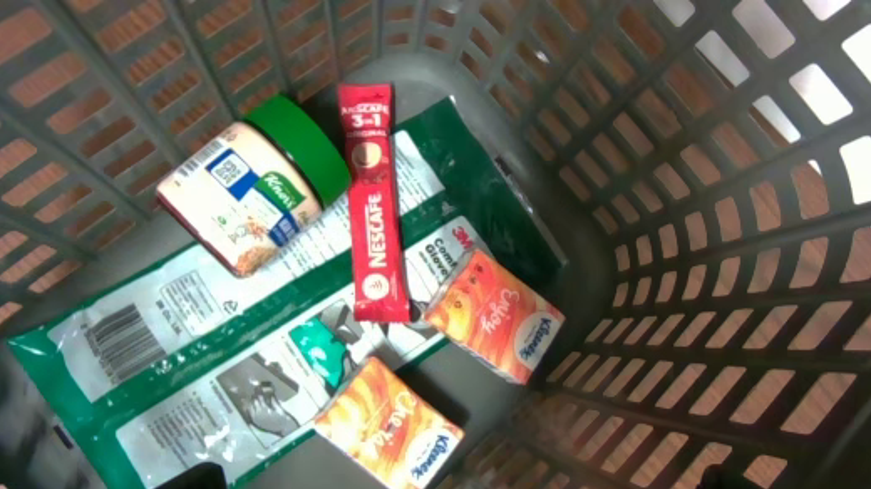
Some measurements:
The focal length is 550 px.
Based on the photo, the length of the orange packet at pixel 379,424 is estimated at 7.2 centimetres.
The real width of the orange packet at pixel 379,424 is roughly 4.9 centimetres.
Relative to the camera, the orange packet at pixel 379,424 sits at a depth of 30.5 centimetres.
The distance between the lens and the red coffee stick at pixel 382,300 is 32.6 centimetres.
